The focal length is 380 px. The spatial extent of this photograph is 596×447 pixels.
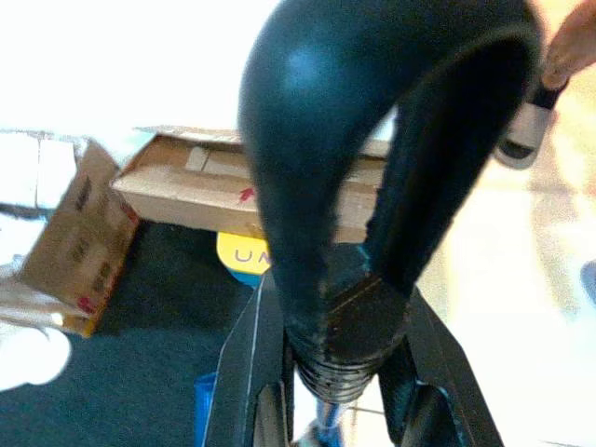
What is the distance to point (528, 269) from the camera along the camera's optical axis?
803mm

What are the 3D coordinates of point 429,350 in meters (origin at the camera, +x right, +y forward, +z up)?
(0.025, 0.071, -0.024)

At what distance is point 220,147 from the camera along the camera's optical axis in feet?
2.150

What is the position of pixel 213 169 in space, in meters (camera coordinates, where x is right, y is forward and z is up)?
(-0.139, 0.626, 0.087)

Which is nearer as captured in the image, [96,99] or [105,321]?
[96,99]

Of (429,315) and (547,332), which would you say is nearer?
(429,315)

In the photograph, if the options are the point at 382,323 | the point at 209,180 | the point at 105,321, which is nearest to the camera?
the point at 382,323

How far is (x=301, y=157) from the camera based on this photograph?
0.164 feet

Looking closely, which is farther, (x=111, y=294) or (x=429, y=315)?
(x=111, y=294)

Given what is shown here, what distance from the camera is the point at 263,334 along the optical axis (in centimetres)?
7.3

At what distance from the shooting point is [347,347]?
62 millimetres

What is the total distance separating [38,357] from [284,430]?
100.9cm

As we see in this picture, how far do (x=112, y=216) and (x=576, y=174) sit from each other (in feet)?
3.490

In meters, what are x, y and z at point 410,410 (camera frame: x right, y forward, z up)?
(0.021, 0.070, -0.035)

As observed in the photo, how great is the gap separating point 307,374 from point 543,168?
3.348 feet

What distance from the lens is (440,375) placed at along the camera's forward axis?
0.067 m

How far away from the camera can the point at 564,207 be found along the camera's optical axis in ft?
2.794

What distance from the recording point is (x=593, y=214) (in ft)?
2.737

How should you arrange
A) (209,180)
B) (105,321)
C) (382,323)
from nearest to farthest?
(382,323) < (209,180) < (105,321)

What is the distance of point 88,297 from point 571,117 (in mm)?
1206

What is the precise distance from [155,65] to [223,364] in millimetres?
584

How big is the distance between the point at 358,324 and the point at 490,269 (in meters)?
0.862

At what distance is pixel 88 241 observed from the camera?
0.758 meters
